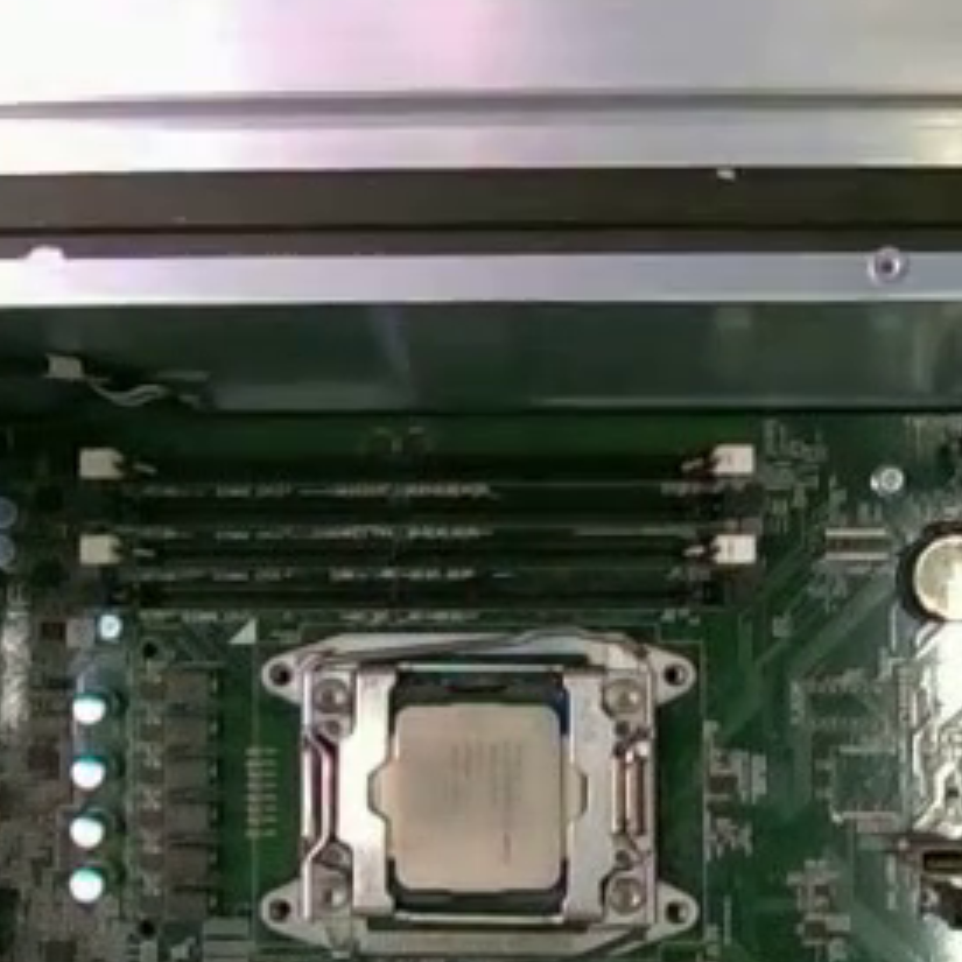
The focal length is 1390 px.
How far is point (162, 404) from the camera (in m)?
0.334
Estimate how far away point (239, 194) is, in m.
0.189
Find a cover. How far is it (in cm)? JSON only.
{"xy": [624, 799], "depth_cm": 32.5}
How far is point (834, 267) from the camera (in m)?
0.188
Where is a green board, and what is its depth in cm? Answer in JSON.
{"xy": [816, 841], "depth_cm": 32.9}
